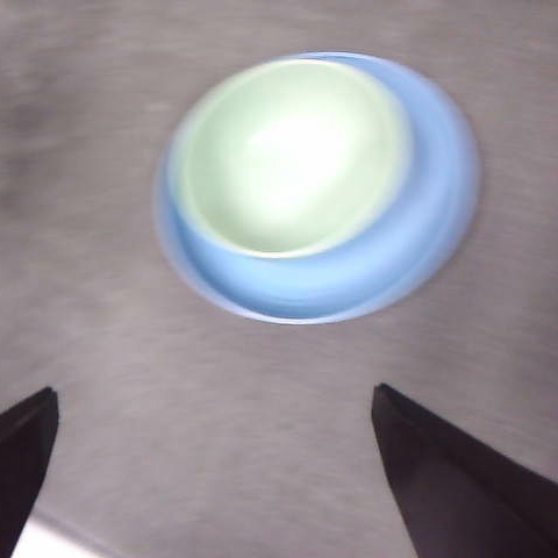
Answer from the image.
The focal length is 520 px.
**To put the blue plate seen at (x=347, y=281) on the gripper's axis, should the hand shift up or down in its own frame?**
Shift down.

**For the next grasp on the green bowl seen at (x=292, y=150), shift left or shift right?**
Easy: right.

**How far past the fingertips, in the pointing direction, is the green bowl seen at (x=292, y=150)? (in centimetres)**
29.2 centimetres.

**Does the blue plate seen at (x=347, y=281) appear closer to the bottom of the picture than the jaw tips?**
No.

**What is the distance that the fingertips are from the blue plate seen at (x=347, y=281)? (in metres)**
About 0.237 metres.

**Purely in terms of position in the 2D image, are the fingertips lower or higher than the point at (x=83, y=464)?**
In the 2D image, the fingertips appear higher than the point at (x=83, y=464).

